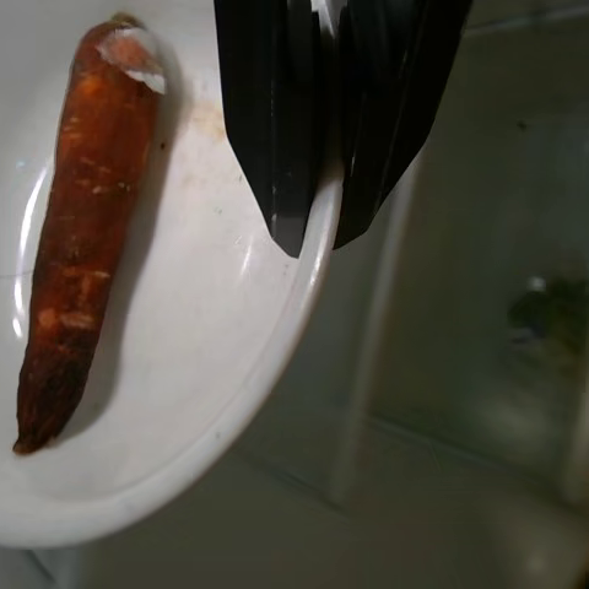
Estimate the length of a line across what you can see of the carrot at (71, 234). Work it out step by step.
Physical size: about 2.3 cm
Endpoints: (42, 228), (122, 245)
Size in the image = sqrt((122 - 42)^2 + (245 - 228)^2) = 82 px
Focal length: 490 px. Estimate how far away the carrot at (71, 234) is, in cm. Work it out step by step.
Depth = focal length * physical size / size in the image = 490 * 2.3 / 82 = 13.7 cm
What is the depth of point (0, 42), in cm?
16.2
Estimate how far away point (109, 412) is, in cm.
13.8
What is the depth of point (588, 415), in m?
0.430
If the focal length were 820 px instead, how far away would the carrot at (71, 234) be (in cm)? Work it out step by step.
Depth = focal length * physical size / size in the image = 820 * 2.3 / 82 = 23.0 cm
